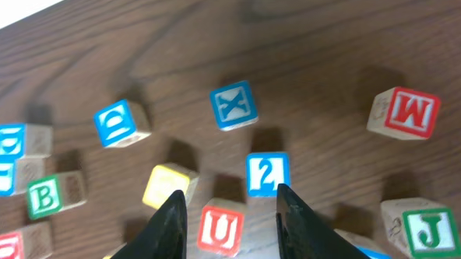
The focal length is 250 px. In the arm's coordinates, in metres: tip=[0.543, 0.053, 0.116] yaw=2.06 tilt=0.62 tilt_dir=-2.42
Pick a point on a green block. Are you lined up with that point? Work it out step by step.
Green block: at (431, 232)
Going straight down, the gripper lands at: (244, 187)
Error right in the image ≈ 0.121 m
Error up in the image ≈ -0.027 m
Image right, in the arm's axes = (cos(yaw), sin(yaw)) = (cos(2.06), sin(2.06)) = (-0.470, 0.883)
Image up, in the arm's axes = (-sin(yaw), cos(yaw)) = (-0.883, -0.470)
Move = error right * image right + error up * image up = 0.121 * (-0.470, 0.883) + (-0.027) * (-0.883, -0.470) = (-0.033, 0.120) m
Target = tip + move = (0.543, 0.053) + (-0.033, 0.120) = (0.510, 0.173) m
Distance to move = sqrt((-0.033)^2 + 0.120^2) = 0.124 m
Lined up (within 0.02 m)? 0.124 >= 0.02, so no
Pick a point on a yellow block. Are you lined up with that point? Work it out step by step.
Yellow block: at (168, 180)
Going straight down, the gripper lands at: (244, 187)
Error right in the image ≈ -0.058 m
Error up in the image ≈ 0.004 m
Image right, in the arm's axes = (cos(yaw), sin(yaw)) = (cos(2.06), sin(2.06)) = (-0.470, 0.883)
Image up, in the arm's axes = (-sin(yaw), cos(yaw)) = (-0.883, -0.470)
Move = error right * image right + error up * image up = -0.058 * (-0.470, 0.883) + 0.004 * (-0.883, -0.470) = (0.024, -0.053) m
Target = tip + move = (0.543, 0.053) + (0.024, -0.053) = (0.567, 0.000) m
Distance to move = sqrt(0.024^2 + (-0.053)^2) = 0.058 m
Lined up (within 0.02 m)? 0.058 >= 0.02, so no
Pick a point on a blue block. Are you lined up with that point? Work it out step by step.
Blue block: at (267, 165)
Going straight down, the gripper lands at: (244, 187)
Error right in the image ≈ 0.017 m
Error up in the image ≈ 0.016 m
Image right, in the arm's axes = (cos(yaw), sin(yaw)) = (cos(2.06), sin(2.06)) = (-0.470, 0.883)
Image up, in the arm's axes = (-sin(yaw), cos(yaw)) = (-0.883, -0.470)
Move = error right * image right + error up * image up = 0.017 * (-0.470, 0.883) + 0.016 * (-0.883, -0.470) = (-0.022, 0.007) m
Target = tip + move = (0.543, 0.053) + (-0.022, 0.007) = (0.521, 0.060) m
Distance to move = sqrt((-0.022)^2 + 0.007^2) = 0.023 m
Lined up (within 0.02 m)? 0.023 >= 0.02, so no
